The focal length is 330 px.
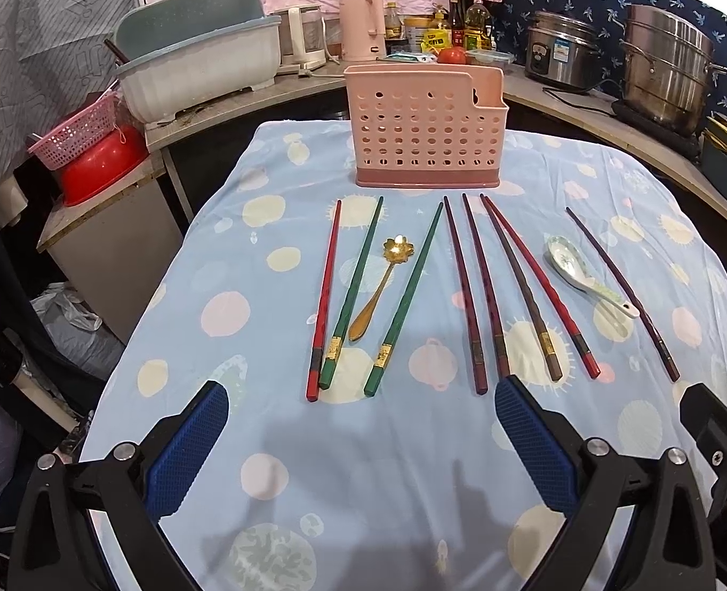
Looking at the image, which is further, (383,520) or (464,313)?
(464,313)

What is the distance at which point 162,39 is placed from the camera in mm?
547

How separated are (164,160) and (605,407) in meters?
0.797

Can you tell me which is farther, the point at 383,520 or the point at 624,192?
the point at 624,192

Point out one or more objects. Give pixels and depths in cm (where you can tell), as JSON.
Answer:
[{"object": "pink perforated holder", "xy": [426, 127], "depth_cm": 32.7}, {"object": "red chopstick", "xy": [324, 301], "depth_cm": 26.7}, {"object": "lone dark chopstick", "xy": [640, 308]}, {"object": "blue spotted tablecloth", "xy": [305, 471], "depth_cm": 17.5}, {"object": "gold flower-headed spoon", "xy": [377, 287], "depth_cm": 27.9}, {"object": "white ceramic spoon", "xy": [585, 277], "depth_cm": 25.7}]

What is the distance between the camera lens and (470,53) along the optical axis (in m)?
0.814

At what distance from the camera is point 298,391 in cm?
21.5

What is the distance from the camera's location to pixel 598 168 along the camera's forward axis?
1.302ft

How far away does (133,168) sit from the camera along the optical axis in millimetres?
605

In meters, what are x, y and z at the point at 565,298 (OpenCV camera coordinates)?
(0.179, 0.004, 0.253)

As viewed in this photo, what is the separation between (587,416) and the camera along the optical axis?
17.9 centimetres

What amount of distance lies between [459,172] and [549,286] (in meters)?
0.185

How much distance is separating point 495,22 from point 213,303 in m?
1.590

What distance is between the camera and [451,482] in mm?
165

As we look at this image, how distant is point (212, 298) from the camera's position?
0.277 m

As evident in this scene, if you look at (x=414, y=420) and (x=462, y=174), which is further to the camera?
(x=462, y=174)

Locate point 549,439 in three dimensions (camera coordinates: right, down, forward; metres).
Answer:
(0.051, 0.040, 0.073)

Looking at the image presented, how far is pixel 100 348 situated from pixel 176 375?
2.337ft
